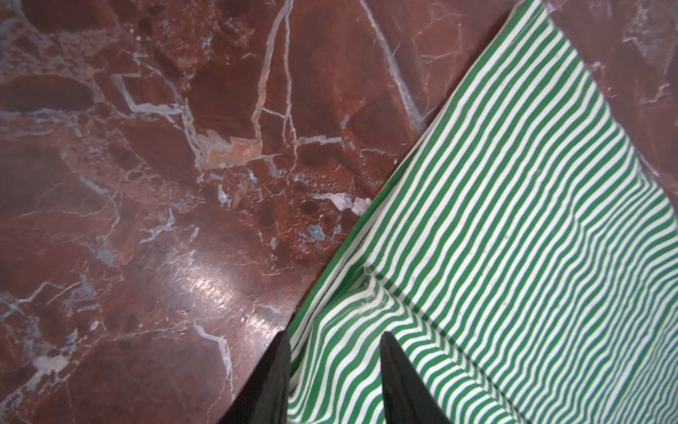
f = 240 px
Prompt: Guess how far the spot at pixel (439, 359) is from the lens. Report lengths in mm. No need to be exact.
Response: about 165 mm

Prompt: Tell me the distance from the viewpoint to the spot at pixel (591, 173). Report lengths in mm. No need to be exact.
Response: about 184 mm

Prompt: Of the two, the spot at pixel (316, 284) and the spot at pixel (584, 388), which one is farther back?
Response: the spot at pixel (584, 388)

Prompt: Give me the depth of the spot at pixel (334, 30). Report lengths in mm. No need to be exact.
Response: about 138 mm

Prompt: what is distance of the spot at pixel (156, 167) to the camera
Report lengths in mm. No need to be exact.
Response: about 124 mm

